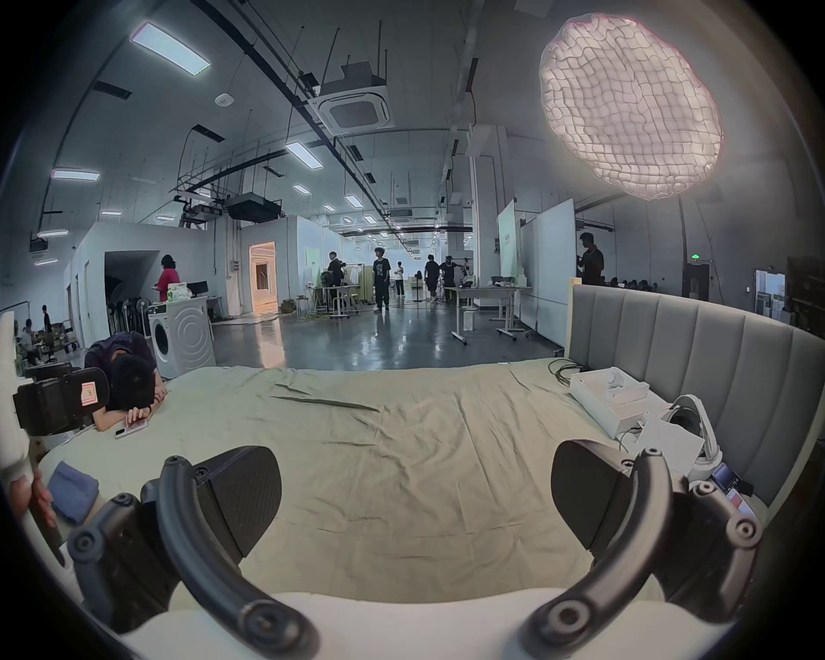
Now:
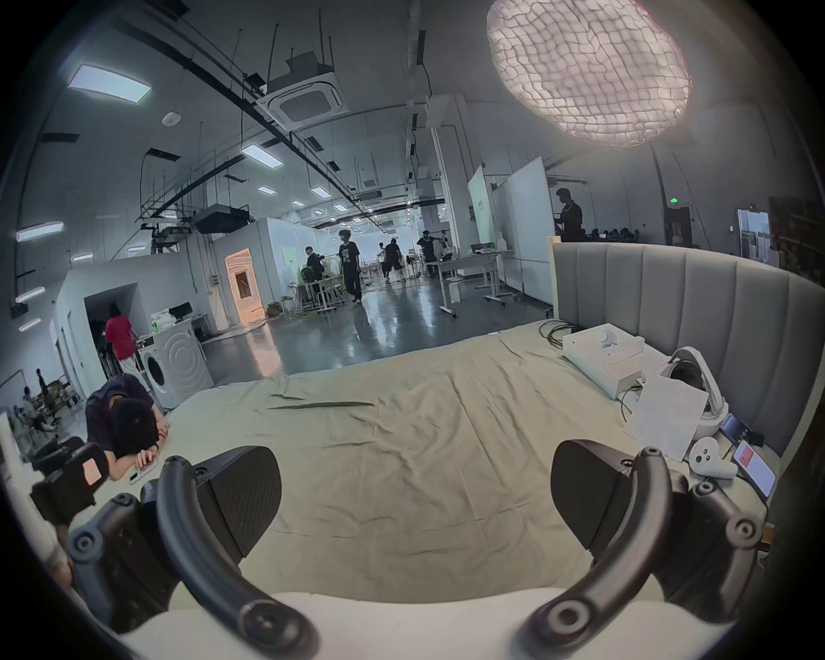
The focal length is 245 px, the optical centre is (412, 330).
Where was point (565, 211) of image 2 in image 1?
[587, 255]
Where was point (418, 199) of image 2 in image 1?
[446, 223]
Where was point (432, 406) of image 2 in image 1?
[436, 421]
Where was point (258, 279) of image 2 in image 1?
[277, 273]
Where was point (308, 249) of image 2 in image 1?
[332, 254]
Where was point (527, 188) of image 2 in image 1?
[554, 228]
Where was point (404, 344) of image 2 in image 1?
[409, 363]
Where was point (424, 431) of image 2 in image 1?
[425, 443]
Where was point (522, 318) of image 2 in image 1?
[531, 355]
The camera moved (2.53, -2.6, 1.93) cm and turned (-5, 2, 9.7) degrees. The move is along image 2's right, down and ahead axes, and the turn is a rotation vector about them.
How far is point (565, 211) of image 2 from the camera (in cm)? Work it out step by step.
Same point in image 1: (587, 255)
Lens distortion: too large to triangulate
Depth by eye ≈ 327.8 cm
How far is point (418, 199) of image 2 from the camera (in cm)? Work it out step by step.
Same point in image 1: (446, 223)
Lens distortion: too large to triangulate
Depth by eye ≈ 656.2 cm
